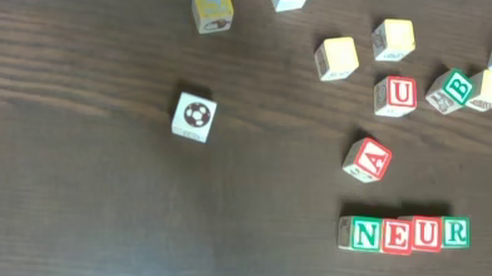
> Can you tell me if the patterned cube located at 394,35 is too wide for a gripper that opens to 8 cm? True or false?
false
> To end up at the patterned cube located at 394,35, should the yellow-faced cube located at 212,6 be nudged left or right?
right
